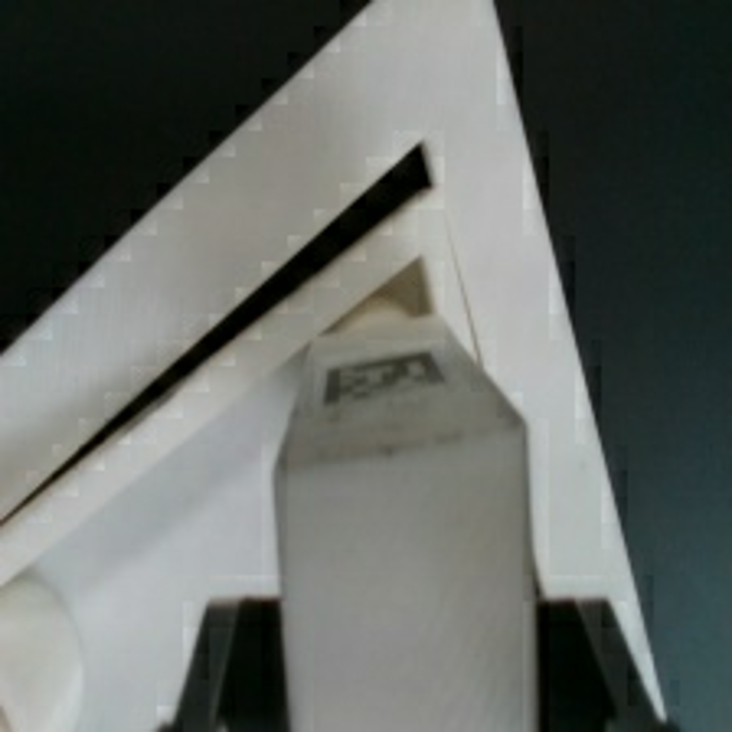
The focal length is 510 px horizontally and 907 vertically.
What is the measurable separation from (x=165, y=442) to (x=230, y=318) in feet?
0.075

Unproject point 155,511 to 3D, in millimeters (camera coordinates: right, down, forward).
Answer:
(-65, 25, 155)

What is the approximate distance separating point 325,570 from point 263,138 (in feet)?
0.220

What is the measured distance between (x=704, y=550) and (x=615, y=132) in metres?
0.074

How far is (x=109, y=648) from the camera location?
161 mm

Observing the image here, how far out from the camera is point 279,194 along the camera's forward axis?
11.6 centimetres

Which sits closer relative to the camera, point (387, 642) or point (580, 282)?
point (387, 642)

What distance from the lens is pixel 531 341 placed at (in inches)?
4.68

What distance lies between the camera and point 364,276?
0.119 metres

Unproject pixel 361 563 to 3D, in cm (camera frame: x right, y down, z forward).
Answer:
(-0.1, 1.5, 6.6)

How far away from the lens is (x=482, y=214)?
0.115 m

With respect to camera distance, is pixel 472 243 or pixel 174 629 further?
pixel 174 629

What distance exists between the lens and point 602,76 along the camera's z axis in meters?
0.136

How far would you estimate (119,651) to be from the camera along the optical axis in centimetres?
16.1

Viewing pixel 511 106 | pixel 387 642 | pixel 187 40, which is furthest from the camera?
pixel 187 40

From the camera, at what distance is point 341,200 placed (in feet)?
0.381

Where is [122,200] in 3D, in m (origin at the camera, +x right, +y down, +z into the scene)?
(-0.070, -0.025, 0.145)

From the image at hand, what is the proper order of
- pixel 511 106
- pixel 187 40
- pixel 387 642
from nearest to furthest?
pixel 387 642 → pixel 511 106 → pixel 187 40

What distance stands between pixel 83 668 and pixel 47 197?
0.265 feet

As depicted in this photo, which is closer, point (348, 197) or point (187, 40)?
point (348, 197)

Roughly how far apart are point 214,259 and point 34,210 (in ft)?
0.218

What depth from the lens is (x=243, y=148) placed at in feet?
0.377
